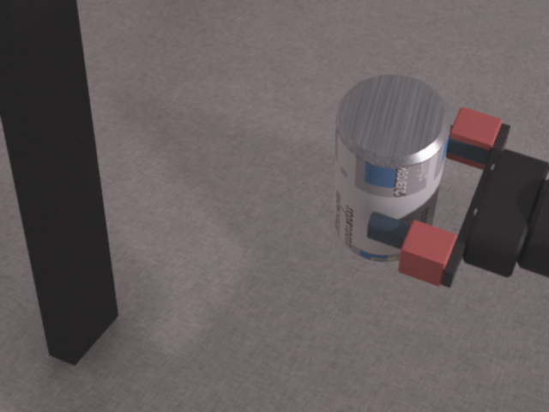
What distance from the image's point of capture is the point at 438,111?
56.1 cm

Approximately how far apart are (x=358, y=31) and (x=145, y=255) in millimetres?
996

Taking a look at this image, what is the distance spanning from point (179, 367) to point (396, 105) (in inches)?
45.54

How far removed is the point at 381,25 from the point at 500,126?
2015mm

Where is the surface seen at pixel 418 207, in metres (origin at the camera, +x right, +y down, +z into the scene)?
(0.087, 0.001, 0.593)

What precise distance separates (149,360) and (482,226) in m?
1.171

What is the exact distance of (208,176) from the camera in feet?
6.771

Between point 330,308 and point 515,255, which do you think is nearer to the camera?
point 515,255

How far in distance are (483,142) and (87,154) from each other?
97.7 cm

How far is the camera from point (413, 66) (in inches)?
95.20

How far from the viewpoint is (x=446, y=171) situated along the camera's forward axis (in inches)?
82.01

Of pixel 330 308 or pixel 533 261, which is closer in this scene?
pixel 533 261

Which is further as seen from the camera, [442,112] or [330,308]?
[330,308]

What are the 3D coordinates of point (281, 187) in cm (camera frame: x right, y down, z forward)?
(1.5, -3.8, 203.5)

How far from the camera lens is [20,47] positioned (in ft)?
4.156

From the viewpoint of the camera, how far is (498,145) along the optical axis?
1.999 ft

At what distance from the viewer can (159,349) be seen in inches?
66.14

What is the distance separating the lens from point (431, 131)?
0.554m

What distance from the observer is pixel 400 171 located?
0.551 m

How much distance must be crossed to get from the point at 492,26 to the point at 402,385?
1286mm

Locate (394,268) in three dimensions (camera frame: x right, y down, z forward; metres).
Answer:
(0.226, 0.118, 1.845)
